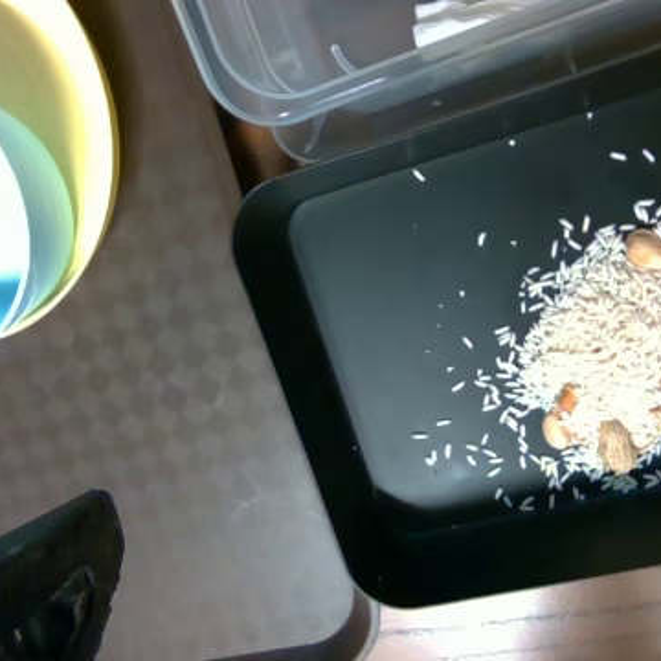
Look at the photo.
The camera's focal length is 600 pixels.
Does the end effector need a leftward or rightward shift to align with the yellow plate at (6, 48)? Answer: left
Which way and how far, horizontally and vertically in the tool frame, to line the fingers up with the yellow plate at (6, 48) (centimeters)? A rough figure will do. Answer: left: 17 centimeters, up: 8 centimeters
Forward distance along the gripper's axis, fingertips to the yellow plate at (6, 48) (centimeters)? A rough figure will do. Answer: ~20 centimeters
